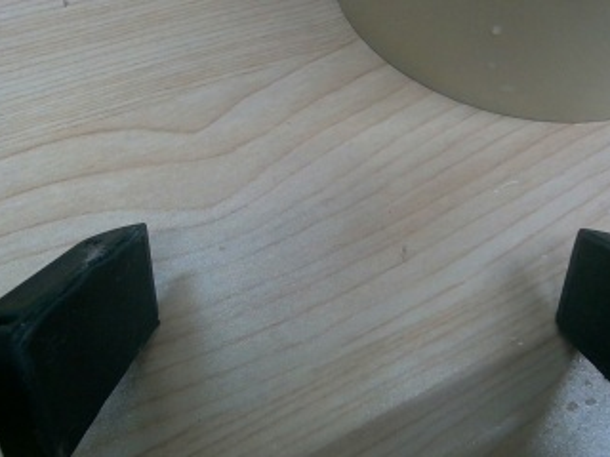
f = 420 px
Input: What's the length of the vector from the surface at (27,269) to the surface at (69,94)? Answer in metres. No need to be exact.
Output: That's roughly 0.06 m.
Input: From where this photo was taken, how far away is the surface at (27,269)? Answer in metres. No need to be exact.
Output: Maybe 0.11 m.
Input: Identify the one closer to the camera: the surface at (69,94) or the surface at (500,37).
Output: The nearer one is the surface at (500,37).
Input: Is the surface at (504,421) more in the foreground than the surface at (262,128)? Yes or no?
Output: yes
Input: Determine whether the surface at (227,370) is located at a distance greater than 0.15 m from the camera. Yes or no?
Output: no
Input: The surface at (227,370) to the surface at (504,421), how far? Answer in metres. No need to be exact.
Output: Approximately 0.06 m.
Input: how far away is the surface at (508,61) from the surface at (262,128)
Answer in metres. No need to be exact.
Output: ~0.07 m
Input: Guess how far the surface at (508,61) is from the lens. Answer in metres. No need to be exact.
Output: 0.11 m.
